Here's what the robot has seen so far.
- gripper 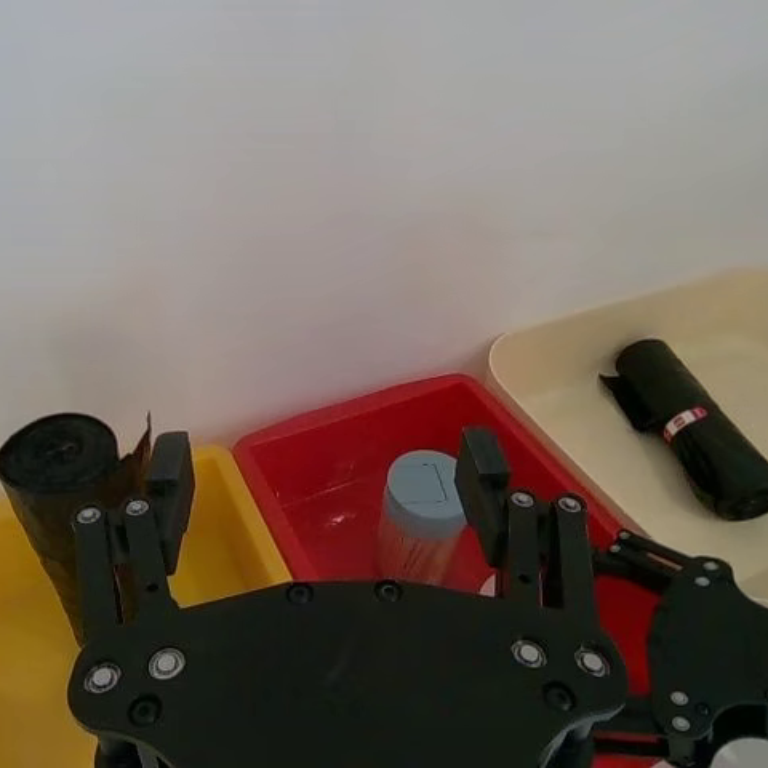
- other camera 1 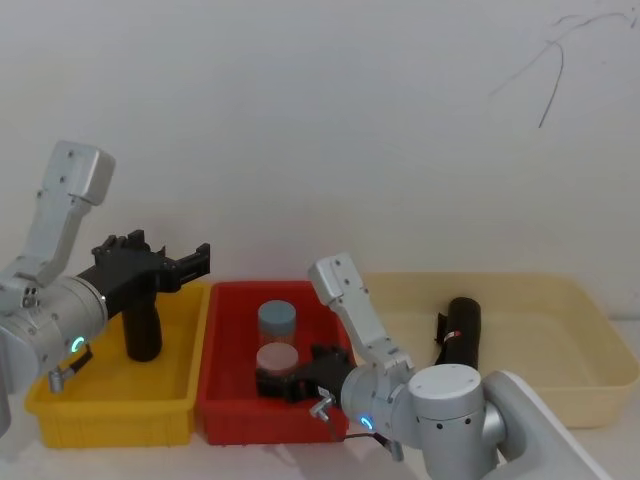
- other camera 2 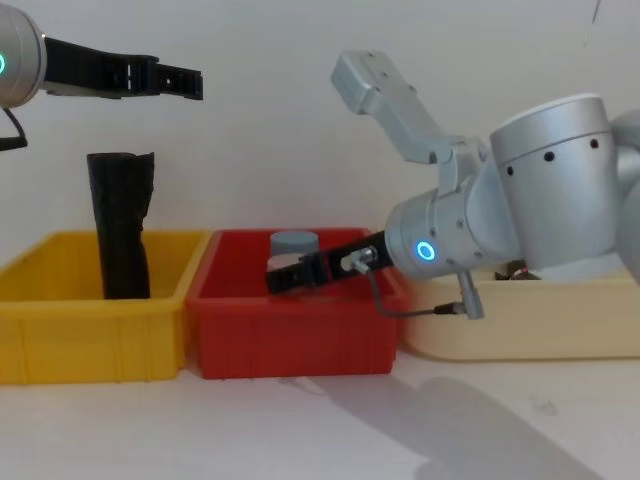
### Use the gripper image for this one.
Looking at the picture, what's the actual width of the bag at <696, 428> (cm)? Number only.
4.9

